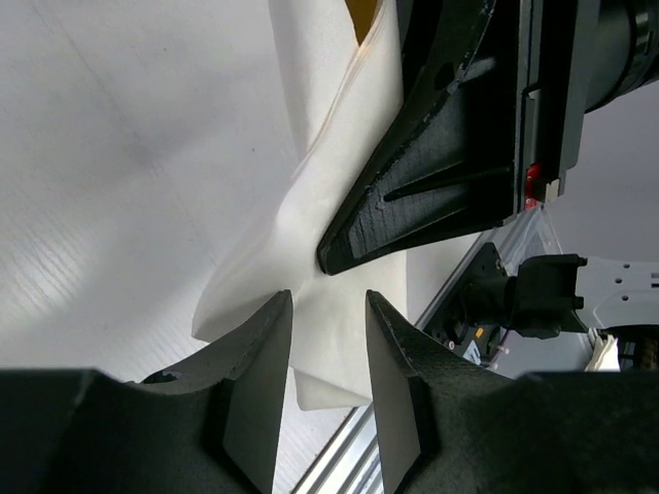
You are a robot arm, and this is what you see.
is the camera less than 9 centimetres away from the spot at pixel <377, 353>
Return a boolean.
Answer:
false
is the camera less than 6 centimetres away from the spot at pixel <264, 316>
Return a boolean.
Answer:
false
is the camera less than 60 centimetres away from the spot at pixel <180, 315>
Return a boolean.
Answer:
true
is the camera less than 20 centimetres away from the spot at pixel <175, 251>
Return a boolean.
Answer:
false
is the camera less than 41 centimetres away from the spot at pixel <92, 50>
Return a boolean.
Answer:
true
